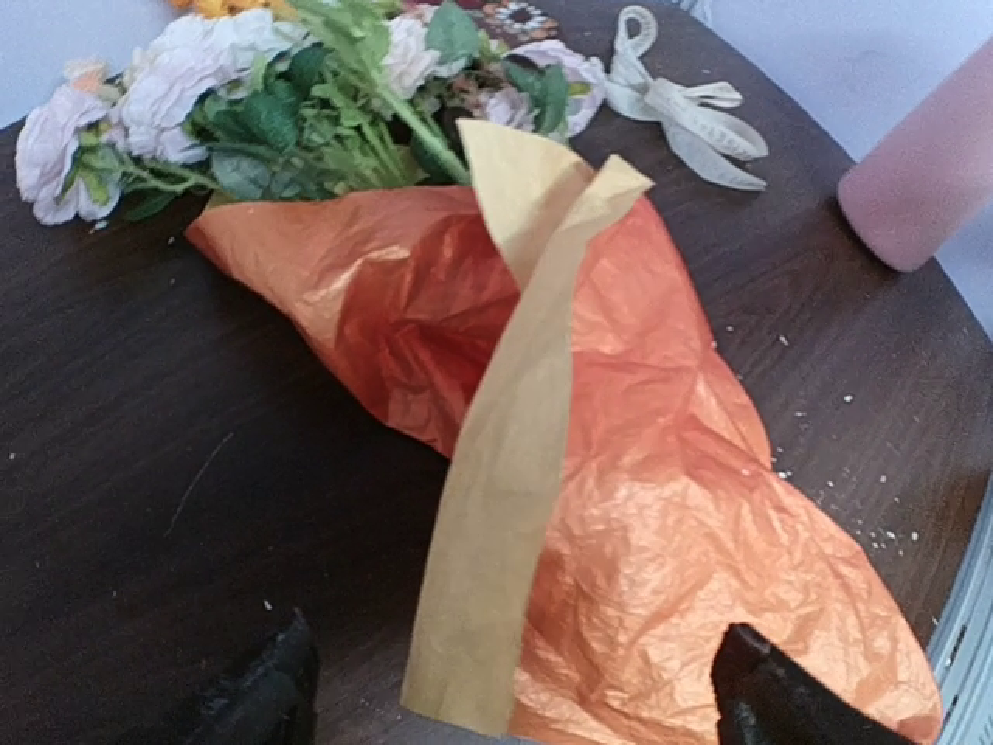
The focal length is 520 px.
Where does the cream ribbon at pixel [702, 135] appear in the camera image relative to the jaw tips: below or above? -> The cream ribbon at pixel [702, 135] appears above the jaw tips in the camera image.
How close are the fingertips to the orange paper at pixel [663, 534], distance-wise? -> About 2.4 in from the orange paper at pixel [663, 534].
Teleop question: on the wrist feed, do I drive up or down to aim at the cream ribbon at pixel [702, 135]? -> Should be up.
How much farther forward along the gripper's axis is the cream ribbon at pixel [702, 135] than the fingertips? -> Roughly 14.2 in ahead of the tips.
